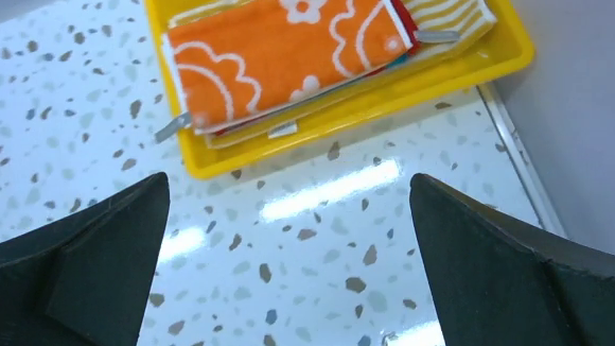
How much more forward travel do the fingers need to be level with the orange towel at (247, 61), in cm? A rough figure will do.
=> 27 cm.
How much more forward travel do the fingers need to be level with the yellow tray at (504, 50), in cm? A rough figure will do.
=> 27 cm.
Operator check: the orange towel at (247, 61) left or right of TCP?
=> Left.
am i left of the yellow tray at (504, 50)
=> Yes.
